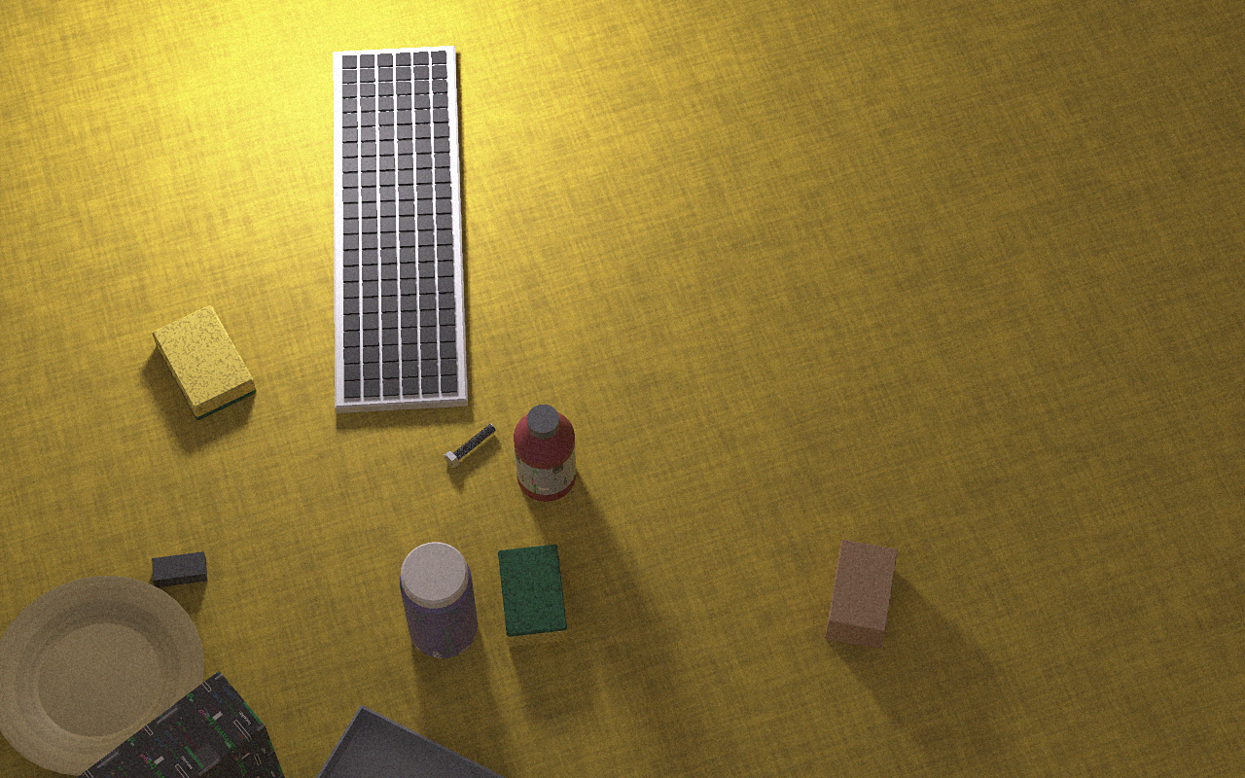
<question>Estimate how far from the lens the spot at pixel <330, 701> is.
(A) 7.0 feet
(B) 10.6 feet
(C) 15.9 feet</question>
<answer>(A) 7.0 feet</answer>
<question>If I'm looking through this camera, how far away is the box located at <861, 594>?
(A) 4.0 feet
(B) 7.0 feet</question>
<answer>(B) 7.0 feet</answer>
<question>Checking: how far is the sponge located at <204, 362> from my camera right now?
(A) 7.5 feet
(B) 25.3 feet
(C) 13.7 feet</question>
<answer>(A) 7.5 feet</answer>
<question>For the log: distance between the box located at <861, 594> and the sponge located at <204, 362>?
(A) 0.8 feet
(B) 1.4 feet
(C) 3.7 feet
(D) 2.2 feet</question>
<answer>(D) 2.2 feet</answer>
<question>Could you tell me how far apart the bottle located at <545, 454> and the block located at <179, 569> really are?
(A) 1.2 feet
(B) 0.5 feet
(C) 0.8 feet
(D) 0.3 feet</question>
<answer>(A) 1.2 feet</answer>
<question>Could you estimate how far the block located at <179, 569> is from the camera?
(A) 3.7 feet
(B) 7.1 feet</question>
<answer>(B) 7.1 feet</answer>
